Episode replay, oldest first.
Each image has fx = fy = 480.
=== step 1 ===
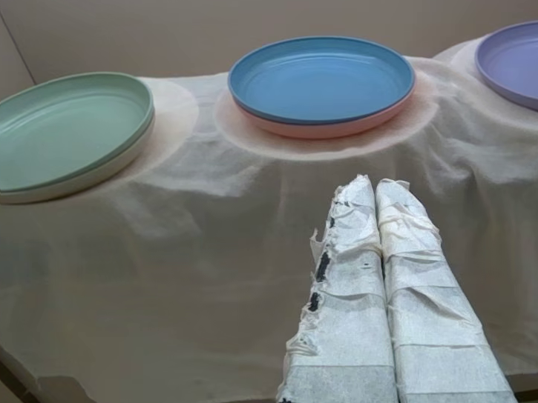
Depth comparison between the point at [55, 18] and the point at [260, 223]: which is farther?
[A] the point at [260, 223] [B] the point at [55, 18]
[B] the point at [55, 18]
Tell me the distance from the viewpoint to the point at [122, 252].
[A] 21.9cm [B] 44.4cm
[B] 44.4cm
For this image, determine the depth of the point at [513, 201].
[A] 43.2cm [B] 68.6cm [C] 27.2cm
[A] 43.2cm
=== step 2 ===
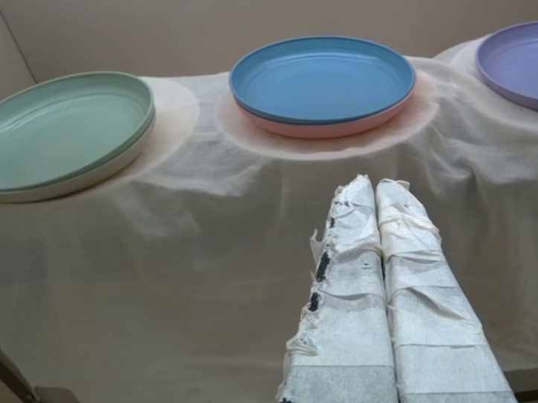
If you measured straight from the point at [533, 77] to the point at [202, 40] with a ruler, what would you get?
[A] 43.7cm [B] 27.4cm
[A] 43.7cm
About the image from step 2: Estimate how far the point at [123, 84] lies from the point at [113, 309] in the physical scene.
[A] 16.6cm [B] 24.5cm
[B] 24.5cm
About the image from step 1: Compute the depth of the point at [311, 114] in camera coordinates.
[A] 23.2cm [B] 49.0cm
[B] 49.0cm
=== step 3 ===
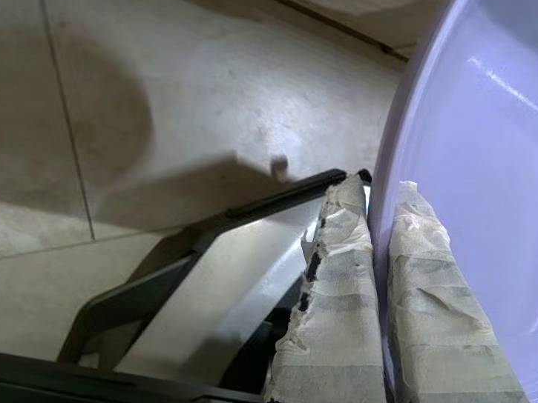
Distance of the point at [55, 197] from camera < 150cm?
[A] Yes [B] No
[A] Yes
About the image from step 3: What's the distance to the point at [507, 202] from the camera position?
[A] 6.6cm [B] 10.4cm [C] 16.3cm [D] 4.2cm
[C] 16.3cm
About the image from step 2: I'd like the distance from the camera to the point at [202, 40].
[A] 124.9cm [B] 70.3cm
[B] 70.3cm
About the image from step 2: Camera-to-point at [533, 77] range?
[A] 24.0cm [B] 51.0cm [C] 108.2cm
[B] 51.0cm
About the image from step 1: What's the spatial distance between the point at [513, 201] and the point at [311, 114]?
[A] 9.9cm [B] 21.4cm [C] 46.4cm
[B] 21.4cm
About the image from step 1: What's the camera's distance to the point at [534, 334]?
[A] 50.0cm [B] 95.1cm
[A] 50.0cm
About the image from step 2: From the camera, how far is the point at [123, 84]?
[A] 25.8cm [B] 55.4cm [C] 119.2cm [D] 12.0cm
[B] 55.4cm
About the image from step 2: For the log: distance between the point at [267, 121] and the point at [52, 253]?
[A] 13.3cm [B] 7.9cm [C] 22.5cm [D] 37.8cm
[C] 22.5cm
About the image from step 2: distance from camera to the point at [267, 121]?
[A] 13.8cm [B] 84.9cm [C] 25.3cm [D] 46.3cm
[D] 46.3cm
